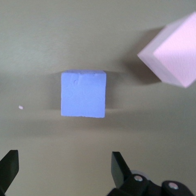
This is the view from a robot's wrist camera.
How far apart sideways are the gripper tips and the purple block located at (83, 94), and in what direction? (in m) 0.020 metres to the right, approximately.
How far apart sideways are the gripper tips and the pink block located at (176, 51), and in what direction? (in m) 0.125 metres to the right, approximately.
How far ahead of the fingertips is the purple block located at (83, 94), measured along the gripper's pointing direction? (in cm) Around 4.6 centimetres to go.
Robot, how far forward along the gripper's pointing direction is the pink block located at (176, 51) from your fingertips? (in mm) Around 24 millimetres forward.
